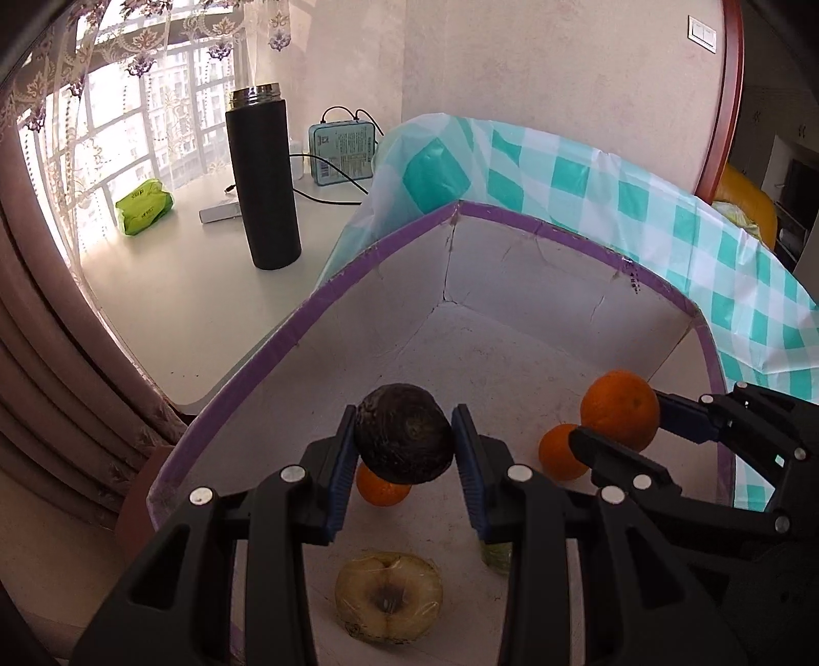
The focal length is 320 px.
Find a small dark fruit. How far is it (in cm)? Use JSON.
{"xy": [405, 440], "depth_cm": 10.1}
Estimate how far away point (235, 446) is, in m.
0.137
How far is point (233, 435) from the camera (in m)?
0.134
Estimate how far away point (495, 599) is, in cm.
15.1
